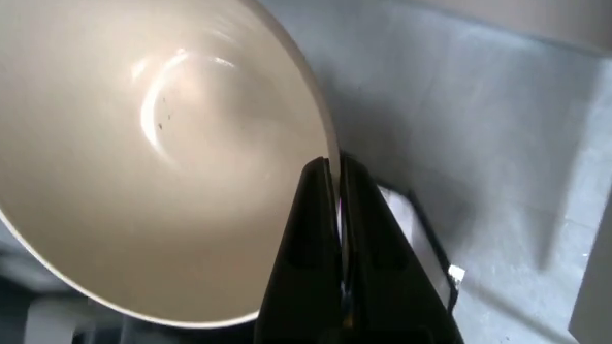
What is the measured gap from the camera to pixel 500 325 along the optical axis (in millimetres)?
642

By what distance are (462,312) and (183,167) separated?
0.67 m

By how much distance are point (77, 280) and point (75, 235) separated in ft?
0.07

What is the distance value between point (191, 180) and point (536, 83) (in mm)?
604

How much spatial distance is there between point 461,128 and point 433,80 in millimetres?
101

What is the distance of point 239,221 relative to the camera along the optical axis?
0.18 metres

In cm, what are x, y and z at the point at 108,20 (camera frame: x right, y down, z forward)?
(-9.1, -7.0, 15.7)

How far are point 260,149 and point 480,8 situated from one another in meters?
0.42

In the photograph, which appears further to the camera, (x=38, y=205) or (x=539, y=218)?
(x=539, y=218)

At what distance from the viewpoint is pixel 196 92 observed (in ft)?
0.57

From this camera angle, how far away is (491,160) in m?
0.60

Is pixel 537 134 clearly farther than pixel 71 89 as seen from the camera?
Yes

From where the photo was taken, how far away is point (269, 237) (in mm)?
165

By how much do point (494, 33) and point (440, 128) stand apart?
0.577 feet

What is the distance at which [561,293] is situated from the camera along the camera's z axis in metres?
0.61

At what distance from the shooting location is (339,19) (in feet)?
2.06

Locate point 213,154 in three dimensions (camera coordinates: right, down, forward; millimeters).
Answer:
(-50, -9, 182)

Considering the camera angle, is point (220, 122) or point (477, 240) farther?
point (477, 240)

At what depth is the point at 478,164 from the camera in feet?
2.00

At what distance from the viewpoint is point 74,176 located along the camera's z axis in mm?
174

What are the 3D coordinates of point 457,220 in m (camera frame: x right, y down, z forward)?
(0.288, 0.092, 0.636)
